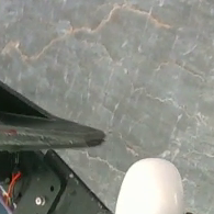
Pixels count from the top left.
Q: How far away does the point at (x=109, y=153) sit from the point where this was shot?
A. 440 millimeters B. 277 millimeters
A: A.
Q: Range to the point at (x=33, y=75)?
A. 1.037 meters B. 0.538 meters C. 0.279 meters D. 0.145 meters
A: B.
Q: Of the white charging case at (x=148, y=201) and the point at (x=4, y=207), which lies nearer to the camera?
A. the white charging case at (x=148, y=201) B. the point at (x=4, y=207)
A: A.
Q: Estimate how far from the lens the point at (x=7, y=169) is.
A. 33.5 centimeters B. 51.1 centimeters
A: B.
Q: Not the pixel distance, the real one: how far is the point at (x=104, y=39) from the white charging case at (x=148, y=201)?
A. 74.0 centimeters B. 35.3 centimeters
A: B.
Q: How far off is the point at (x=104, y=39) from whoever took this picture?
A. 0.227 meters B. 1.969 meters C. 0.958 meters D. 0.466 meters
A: D.
